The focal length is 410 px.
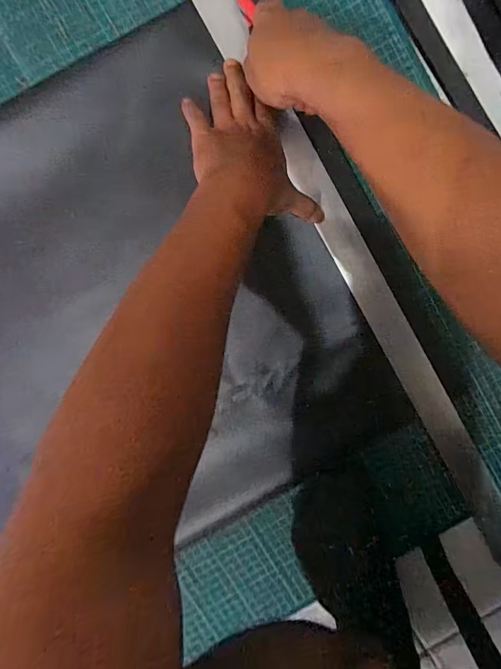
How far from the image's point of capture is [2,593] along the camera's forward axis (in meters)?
0.199

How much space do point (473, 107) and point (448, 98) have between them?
0.089 feet

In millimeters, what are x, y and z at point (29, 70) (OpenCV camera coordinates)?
(-221, -270, 388)

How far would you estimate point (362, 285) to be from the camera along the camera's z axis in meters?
0.423

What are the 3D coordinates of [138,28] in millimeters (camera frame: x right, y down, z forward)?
(-113, -314, 369)

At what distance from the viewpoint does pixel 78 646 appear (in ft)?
0.703

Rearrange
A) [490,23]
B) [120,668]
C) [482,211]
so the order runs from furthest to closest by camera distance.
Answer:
1. [490,23]
2. [120,668]
3. [482,211]

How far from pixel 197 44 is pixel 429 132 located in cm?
29.8

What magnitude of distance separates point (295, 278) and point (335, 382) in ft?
0.408

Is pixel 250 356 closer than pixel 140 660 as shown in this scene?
No

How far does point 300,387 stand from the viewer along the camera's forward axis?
471mm

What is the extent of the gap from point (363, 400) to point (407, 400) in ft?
0.158

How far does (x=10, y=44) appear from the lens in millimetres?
385

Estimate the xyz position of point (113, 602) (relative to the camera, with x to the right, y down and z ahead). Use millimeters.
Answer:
(-57, 112, 225)

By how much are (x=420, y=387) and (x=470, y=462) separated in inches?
4.16

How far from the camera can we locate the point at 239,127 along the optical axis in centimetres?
33.1

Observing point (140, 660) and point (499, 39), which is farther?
point (499, 39)

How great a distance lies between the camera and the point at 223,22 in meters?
0.351

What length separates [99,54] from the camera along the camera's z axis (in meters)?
0.380

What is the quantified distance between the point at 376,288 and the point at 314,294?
0.068m

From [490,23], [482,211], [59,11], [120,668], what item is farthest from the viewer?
[59,11]

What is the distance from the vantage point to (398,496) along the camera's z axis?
0.479 m

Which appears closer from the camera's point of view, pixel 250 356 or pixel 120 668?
pixel 120 668
